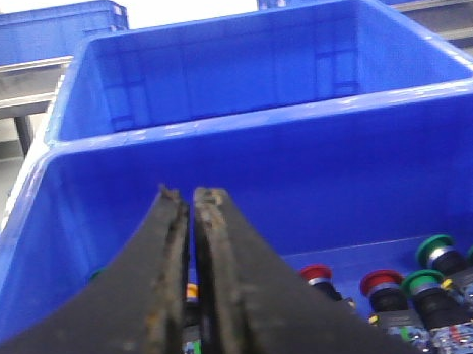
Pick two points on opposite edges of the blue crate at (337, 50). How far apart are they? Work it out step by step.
True size ≈ 42.8 cm
Edge pixels: (60, 92), (438, 37)
Size in the image = sqrt((438 - 60)^2 + (92 - 37)^2) = 382 px
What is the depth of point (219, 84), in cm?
78.2
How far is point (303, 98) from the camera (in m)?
0.796
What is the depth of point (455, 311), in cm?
40.1
